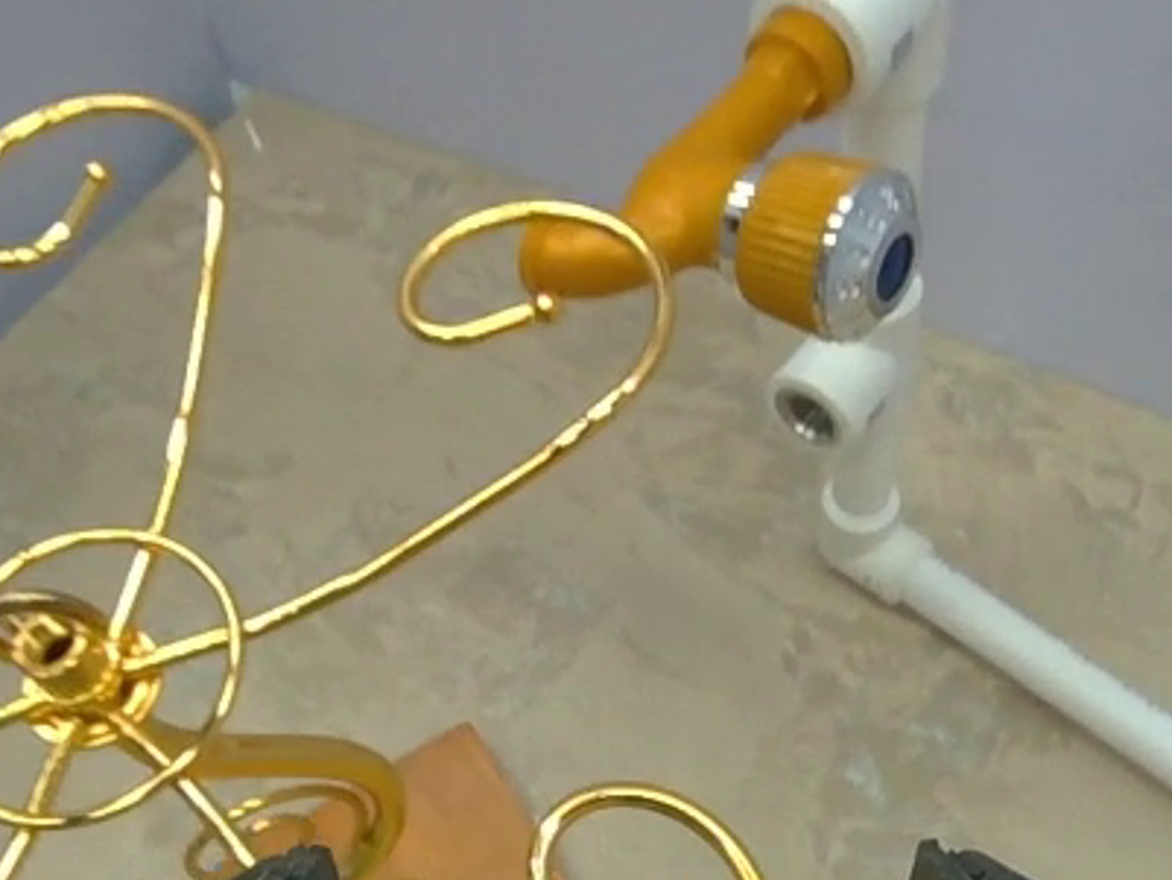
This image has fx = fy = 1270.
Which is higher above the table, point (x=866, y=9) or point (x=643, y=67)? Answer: point (x=866, y=9)
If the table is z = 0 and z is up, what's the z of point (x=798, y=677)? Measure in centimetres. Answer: 0.0
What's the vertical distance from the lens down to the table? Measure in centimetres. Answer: 50.6
